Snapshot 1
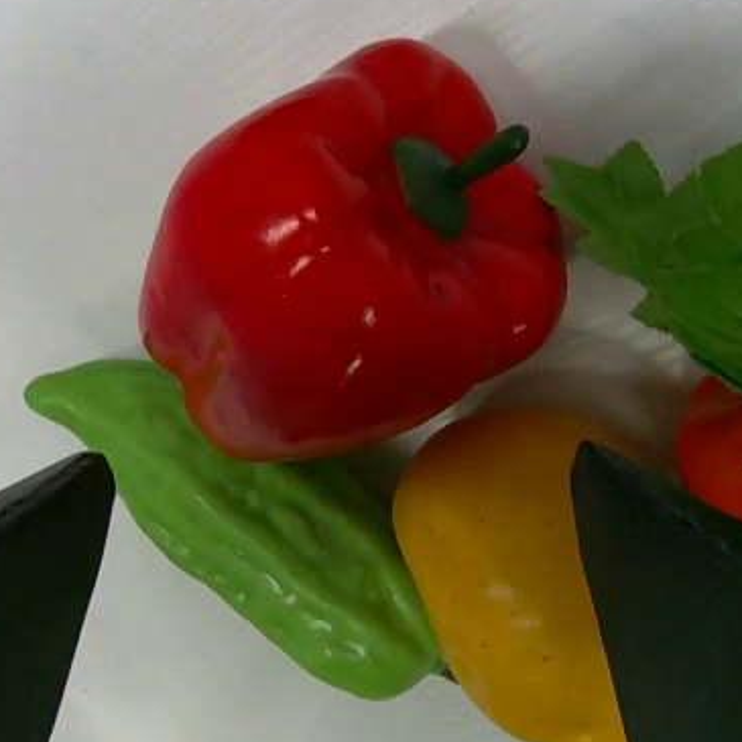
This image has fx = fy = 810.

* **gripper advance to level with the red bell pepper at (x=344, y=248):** 22 millimeters.
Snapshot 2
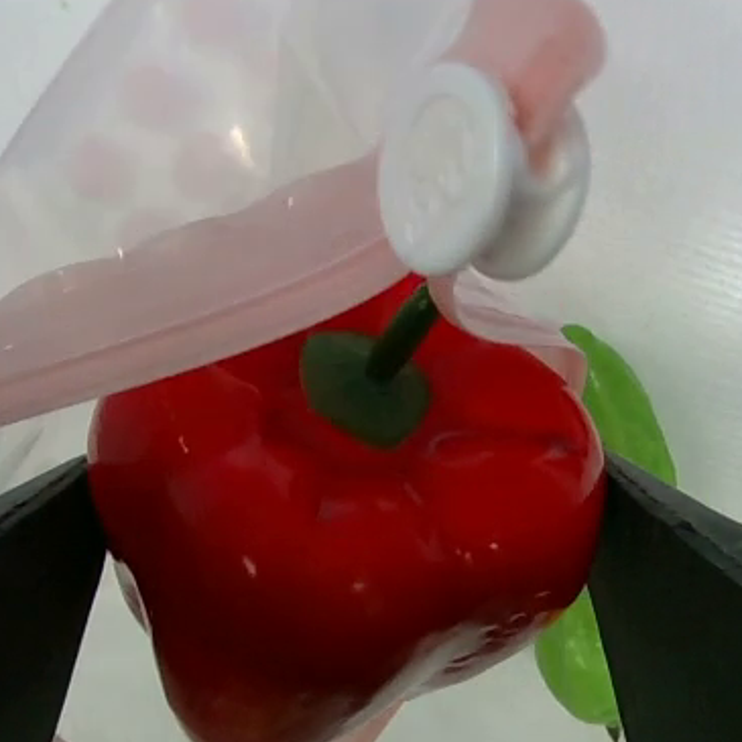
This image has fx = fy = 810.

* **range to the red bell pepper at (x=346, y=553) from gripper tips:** 53 millimeters.
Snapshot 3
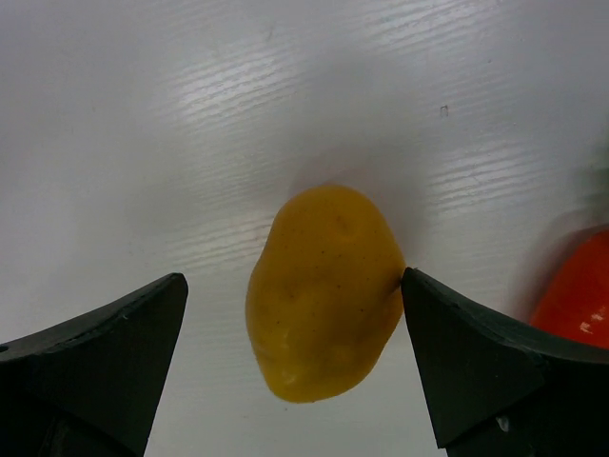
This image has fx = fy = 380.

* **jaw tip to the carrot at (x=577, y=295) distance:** 123 millimeters.
